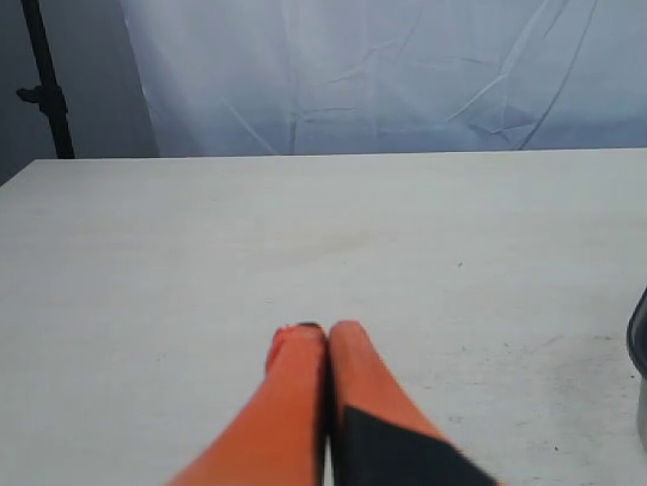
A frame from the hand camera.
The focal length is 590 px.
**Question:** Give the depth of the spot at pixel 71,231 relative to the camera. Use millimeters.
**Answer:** 560 mm

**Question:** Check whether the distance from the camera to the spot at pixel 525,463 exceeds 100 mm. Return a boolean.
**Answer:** True

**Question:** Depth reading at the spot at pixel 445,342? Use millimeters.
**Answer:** 403 mm

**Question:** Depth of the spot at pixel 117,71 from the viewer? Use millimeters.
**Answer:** 728 mm

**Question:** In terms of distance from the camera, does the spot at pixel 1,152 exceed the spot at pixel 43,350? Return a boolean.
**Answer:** True

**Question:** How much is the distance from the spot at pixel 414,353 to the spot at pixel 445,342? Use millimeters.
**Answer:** 24 mm

